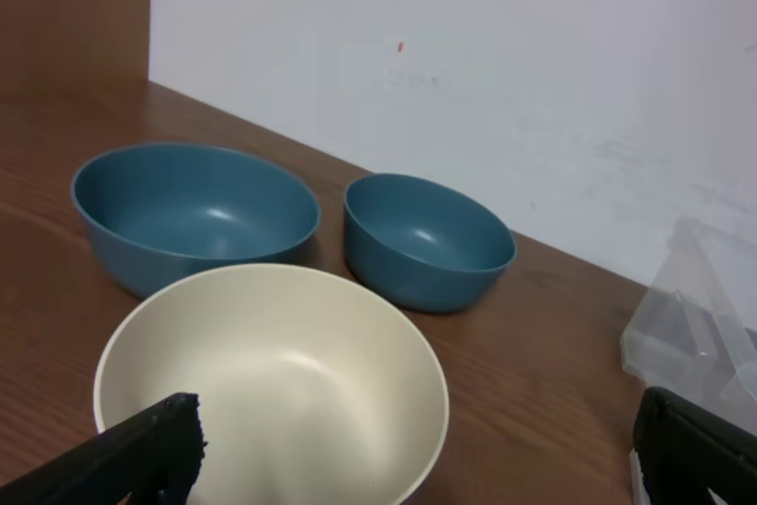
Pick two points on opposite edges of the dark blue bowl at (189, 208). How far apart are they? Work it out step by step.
Actual span: about 16.0 cm
Edge pixels: (87, 233), (301, 181)
Apparent span = sqrt((301 - 87)^2 + (233 - 181)^2) = 220 px
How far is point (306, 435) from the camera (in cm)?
26.4
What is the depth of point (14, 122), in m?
0.457
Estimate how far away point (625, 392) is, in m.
0.402
